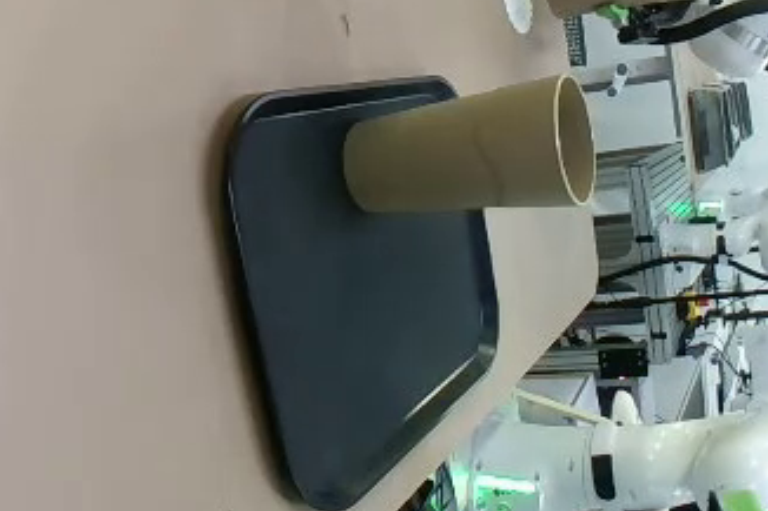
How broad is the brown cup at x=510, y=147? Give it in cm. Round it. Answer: Maybe 7 cm.
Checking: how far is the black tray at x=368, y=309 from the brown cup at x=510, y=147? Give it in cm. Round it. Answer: Around 16 cm.
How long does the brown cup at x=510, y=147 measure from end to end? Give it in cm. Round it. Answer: It's about 17 cm long.
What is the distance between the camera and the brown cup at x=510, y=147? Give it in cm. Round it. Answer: It's about 52 cm away.
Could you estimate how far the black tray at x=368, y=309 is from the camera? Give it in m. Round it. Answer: Around 0.59 m.
